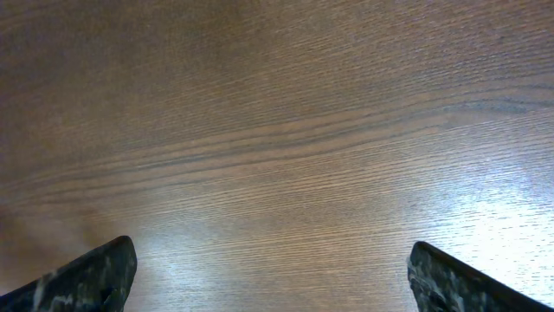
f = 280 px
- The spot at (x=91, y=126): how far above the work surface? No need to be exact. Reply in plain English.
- Relative to the work surface, the height of the spot at (x=91, y=126) is 0in.
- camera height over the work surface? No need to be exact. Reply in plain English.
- The lens's height over the work surface is 8in.
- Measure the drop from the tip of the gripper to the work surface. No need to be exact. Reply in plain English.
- To bring its tips level with the work surface, the hand must descend 5in.
